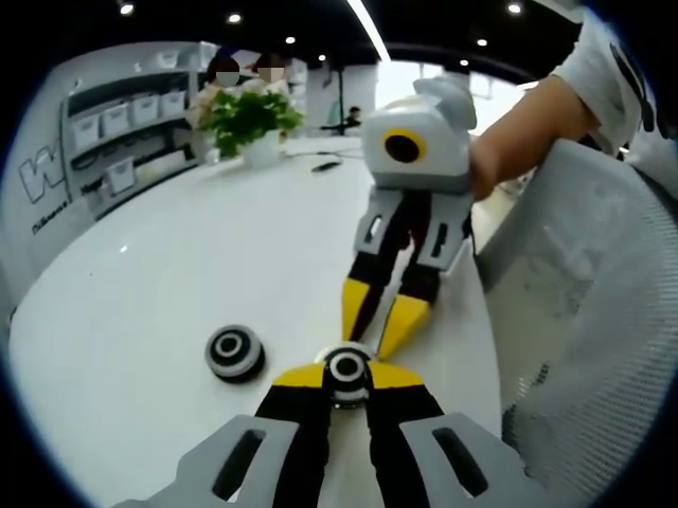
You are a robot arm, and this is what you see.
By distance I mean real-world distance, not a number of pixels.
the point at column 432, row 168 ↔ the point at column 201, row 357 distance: 0.214m
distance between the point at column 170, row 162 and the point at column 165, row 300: 2.483m
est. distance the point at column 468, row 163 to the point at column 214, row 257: 0.280m
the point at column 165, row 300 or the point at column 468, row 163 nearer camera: the point at column 468, row 163
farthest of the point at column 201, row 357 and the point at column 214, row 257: the point at column 214, row 257
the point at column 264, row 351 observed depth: 0.143m
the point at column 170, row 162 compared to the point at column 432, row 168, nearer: the point at column 432, row 168
